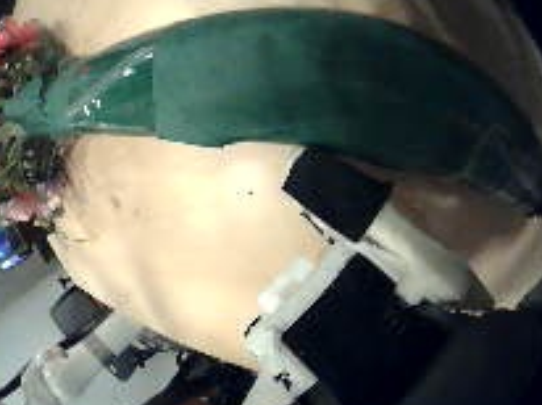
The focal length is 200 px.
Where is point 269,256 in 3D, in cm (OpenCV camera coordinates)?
(0.0, 2.9, 10.8)

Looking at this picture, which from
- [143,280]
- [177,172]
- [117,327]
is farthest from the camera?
[117,327]

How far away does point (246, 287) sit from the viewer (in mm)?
125

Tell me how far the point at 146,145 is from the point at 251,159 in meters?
0.07

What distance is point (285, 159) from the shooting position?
0.273 feet

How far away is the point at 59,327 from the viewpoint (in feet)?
3.34

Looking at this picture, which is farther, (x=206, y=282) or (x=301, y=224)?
(x=206, y=282)

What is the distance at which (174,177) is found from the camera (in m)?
0.10

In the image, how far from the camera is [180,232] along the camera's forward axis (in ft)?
0.40

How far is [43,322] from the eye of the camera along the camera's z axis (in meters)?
0.98

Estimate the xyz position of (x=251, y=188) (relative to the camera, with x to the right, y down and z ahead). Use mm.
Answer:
(-9, -7, 93)

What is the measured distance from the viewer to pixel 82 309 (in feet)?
4.23

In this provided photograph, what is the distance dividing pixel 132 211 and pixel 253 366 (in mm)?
204

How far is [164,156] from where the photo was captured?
100 millimetres

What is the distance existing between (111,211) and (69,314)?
2.43m

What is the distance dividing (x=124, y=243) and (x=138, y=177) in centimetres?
9.2

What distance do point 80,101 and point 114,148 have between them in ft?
0.26

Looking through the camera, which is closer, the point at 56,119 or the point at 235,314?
the point at 56,119

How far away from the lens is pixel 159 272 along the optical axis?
156 mm

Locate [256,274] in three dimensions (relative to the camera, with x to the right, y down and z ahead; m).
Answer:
(-0.007, 0.043, 0.117)

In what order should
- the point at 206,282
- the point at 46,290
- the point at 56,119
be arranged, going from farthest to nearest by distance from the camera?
the point at 46,290 → the point at 206,282 → the point at 56,119

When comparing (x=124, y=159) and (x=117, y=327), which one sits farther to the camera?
(x=117, y=327)
